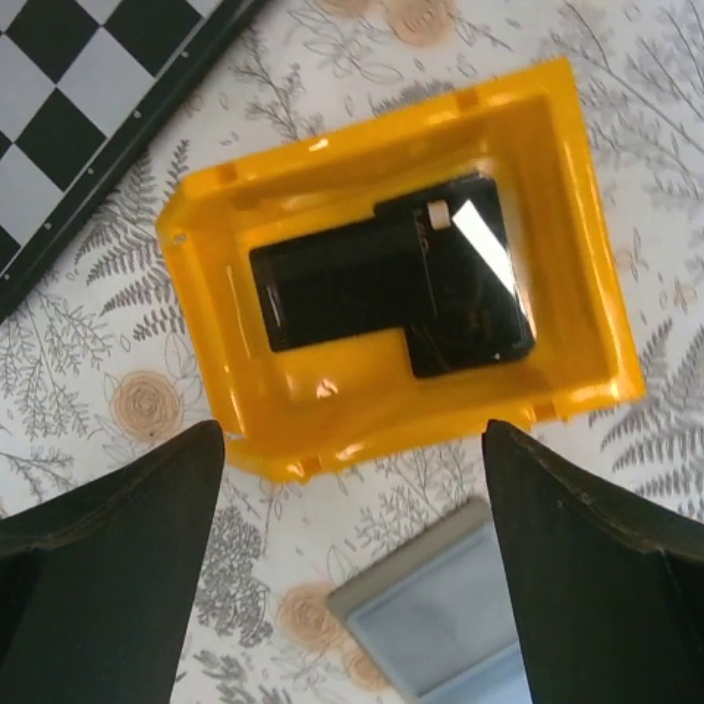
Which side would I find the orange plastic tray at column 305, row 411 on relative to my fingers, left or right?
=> left
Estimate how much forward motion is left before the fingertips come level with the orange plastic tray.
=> ~9 cm
